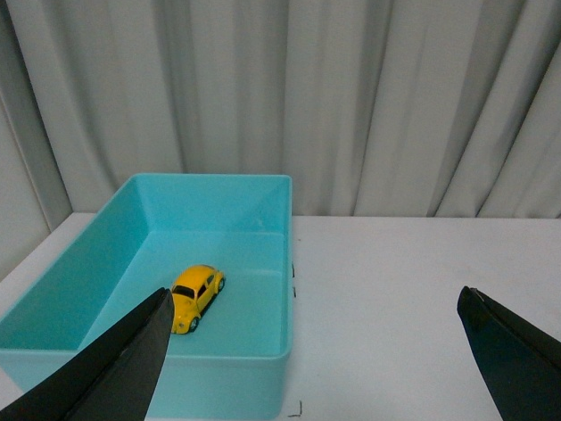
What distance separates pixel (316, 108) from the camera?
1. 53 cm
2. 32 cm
1.
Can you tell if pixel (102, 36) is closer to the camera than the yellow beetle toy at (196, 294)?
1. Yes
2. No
2.
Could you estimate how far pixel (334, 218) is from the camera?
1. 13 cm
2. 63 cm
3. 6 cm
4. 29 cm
2.
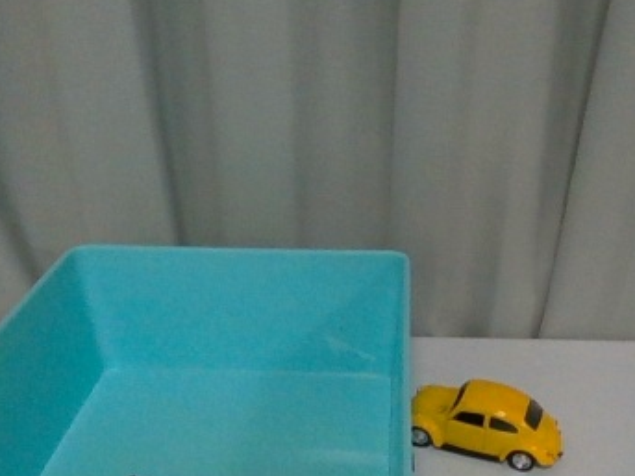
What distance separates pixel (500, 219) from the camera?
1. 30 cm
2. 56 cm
2.
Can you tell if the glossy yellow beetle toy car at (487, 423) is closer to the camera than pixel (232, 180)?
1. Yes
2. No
1.
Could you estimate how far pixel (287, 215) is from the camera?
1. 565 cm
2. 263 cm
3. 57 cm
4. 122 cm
3.
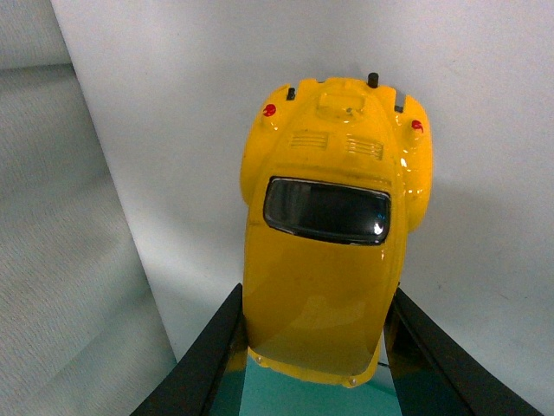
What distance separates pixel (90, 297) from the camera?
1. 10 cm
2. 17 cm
2.
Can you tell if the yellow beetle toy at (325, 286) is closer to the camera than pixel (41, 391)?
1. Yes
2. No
1.
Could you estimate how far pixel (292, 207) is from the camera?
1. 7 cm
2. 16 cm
1.
